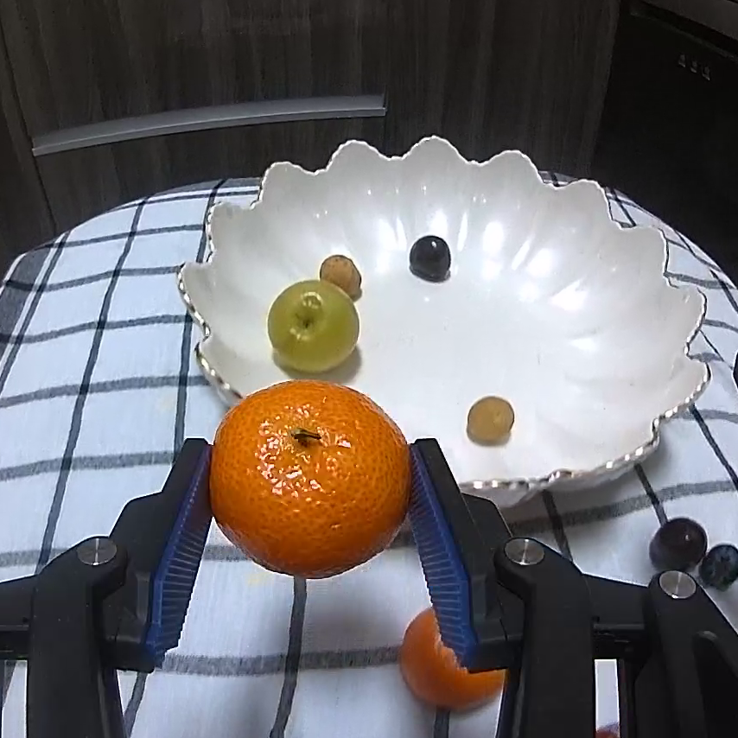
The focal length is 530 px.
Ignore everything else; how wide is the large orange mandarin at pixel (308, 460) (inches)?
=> Looks like 1.7 inches.
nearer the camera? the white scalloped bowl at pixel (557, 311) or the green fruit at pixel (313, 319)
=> The closer one is the green fruit.
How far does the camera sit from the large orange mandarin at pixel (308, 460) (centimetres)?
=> 10.2 centimetres, roughly.
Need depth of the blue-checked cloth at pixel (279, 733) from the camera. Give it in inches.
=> The depth is 6.2 inches.
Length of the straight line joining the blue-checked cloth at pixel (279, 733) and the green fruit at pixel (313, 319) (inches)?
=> I get 7.6 inches.
